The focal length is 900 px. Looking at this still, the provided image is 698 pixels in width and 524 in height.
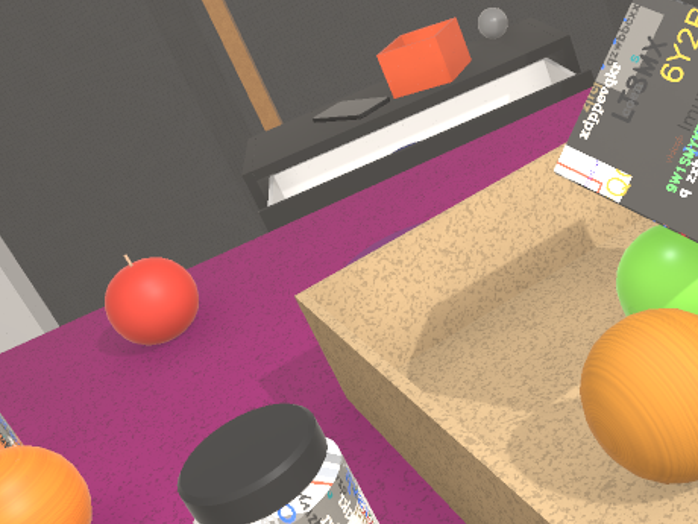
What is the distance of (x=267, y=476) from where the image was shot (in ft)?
1.04

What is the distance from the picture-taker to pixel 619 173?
33.4 cm

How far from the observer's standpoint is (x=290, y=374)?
0.61 meters

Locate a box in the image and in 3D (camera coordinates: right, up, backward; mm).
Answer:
(694, 120), at (126, 52, -319)

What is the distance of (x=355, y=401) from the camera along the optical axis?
519 millimetres

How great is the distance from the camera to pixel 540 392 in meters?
0.46

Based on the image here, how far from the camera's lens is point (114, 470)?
1.947ft

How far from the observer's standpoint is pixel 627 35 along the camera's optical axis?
33.2 cm

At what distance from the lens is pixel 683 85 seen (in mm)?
321
